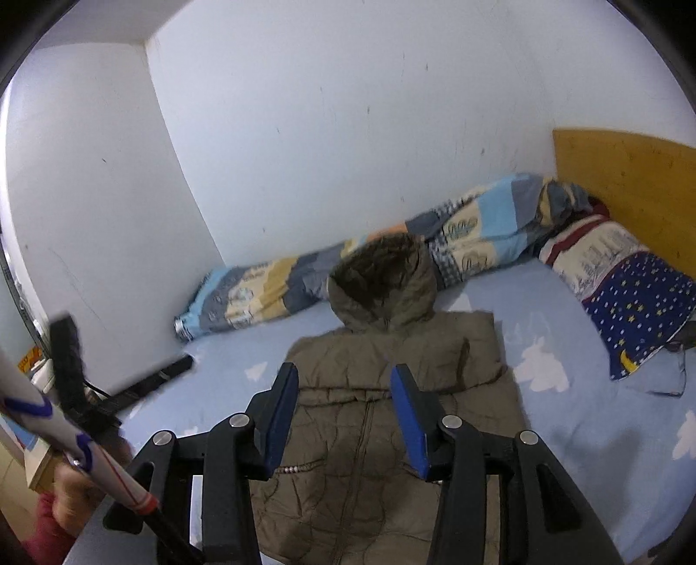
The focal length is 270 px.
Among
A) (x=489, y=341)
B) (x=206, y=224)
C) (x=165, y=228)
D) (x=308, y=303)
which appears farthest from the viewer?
(x=206, y=224)

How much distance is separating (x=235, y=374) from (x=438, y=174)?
1155 mm

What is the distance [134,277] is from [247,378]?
754 mm

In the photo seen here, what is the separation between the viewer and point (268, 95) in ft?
3.232

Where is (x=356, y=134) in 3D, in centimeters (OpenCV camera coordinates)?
(6.2, -74.4, 104.4)

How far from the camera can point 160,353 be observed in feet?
3.250

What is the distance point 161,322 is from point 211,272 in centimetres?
42.2

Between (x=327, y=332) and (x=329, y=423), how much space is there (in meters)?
0.348

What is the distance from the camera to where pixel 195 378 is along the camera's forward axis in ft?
2.692

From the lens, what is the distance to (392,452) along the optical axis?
37.2 cm

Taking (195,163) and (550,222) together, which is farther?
(195,163)

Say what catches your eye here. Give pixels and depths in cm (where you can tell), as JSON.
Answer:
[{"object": "bed", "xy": [579, 417]}, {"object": "starry pillow", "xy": [631, 304]}, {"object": "rolled patchwork quilt", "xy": [479, 235], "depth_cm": 73.3}, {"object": "olive hooded coat", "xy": [363, 366], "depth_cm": 50.6}]

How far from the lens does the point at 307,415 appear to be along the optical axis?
1.631ft

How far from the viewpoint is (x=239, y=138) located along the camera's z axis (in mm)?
1126

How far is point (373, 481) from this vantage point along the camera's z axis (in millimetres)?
336

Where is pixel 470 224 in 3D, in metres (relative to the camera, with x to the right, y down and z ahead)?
(0.414, -0.244, 0.772)

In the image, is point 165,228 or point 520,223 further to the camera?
point 165,228

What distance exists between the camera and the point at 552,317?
49.6cm
